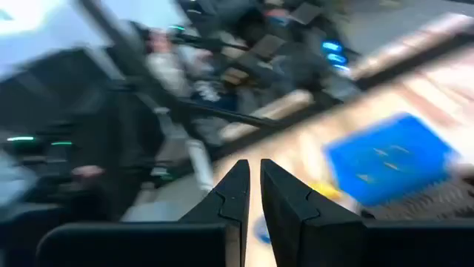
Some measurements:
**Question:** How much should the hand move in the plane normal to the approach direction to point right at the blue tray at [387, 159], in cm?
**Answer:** right: 22.6 and down: 11.7

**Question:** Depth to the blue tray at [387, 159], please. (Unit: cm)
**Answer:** 37.3

